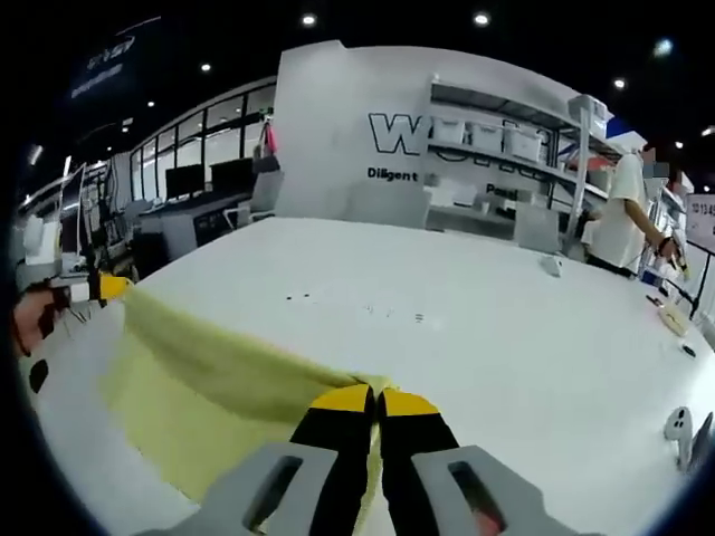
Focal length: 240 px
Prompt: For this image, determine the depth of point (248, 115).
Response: 2736mm.

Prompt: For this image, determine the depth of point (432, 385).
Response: 253mm.

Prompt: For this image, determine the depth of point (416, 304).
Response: 415mm.

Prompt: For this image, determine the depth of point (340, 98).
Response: 2027mm.

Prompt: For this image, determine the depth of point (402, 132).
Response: 2148mm.

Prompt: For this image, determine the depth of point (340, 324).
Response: 353mm.

